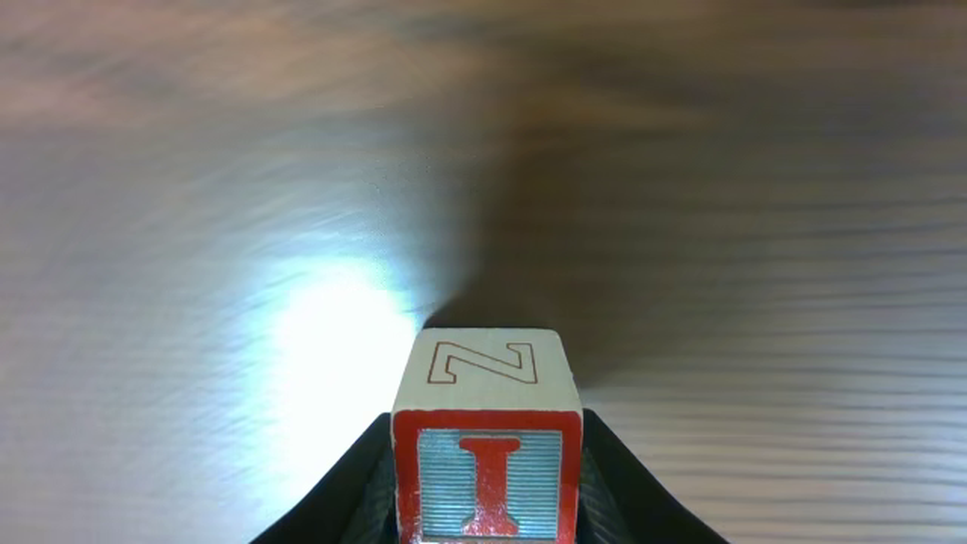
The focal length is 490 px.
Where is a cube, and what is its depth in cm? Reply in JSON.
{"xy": [488, 405], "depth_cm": 7.4}
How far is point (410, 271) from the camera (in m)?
0.10
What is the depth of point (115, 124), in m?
0.10
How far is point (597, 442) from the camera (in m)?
0.08
